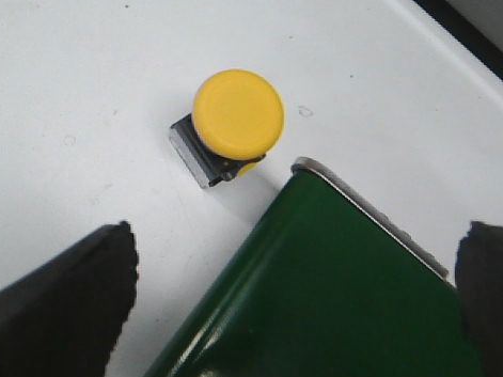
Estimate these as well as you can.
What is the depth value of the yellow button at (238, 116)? About 21.1 centimeters.
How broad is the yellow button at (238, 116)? About 3.7 centimeters.
